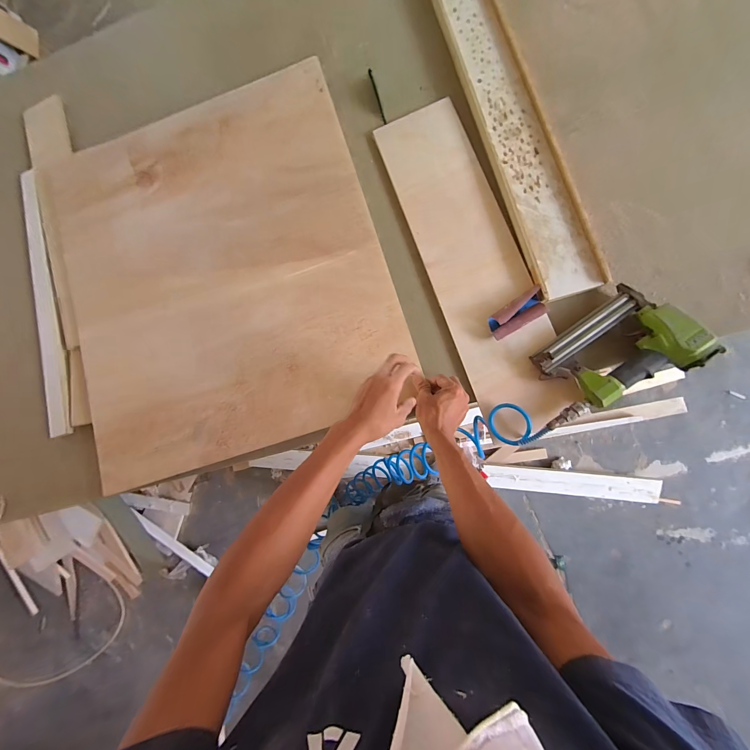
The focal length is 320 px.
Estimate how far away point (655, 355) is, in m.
0.496
